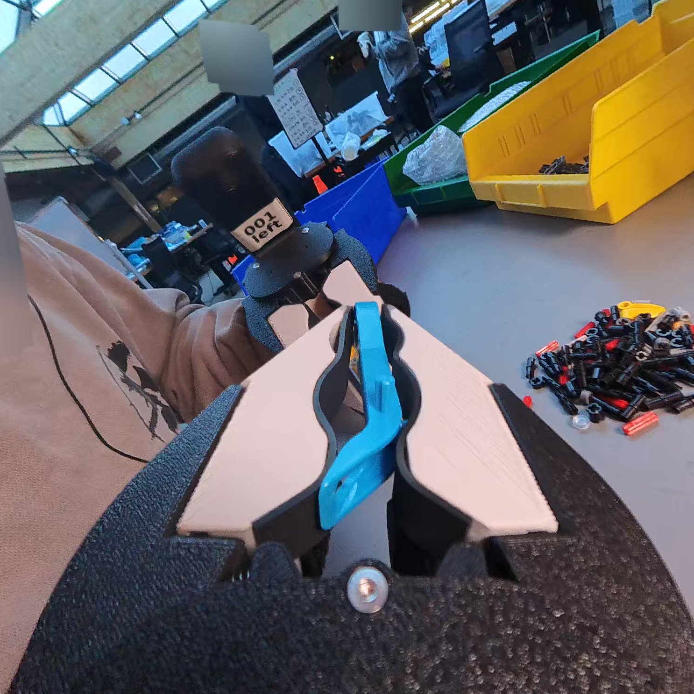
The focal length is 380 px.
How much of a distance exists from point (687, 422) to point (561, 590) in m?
0.17

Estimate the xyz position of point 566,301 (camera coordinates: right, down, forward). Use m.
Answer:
(0.167, -0.034, 0.273)

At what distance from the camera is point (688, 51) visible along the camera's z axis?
0.827 ft

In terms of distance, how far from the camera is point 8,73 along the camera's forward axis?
428.6 cm

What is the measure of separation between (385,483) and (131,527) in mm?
192

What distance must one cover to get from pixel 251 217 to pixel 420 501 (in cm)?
23.0

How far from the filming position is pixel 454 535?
0.217 ft

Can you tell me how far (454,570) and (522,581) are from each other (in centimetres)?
1.0

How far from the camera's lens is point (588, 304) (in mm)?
257

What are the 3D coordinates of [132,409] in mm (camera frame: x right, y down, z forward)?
(-161, 48, 299)

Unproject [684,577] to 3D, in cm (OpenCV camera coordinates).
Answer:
(12.1, 8.3, 12.6)

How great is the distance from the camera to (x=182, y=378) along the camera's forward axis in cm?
39.8

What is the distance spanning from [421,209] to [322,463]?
63.0 cm

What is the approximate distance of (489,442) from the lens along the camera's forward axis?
77 millimetres

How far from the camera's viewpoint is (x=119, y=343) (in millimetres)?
351

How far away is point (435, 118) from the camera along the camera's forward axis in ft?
11.39

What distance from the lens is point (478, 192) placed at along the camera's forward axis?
0.46 metres

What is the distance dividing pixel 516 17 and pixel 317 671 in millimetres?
4336
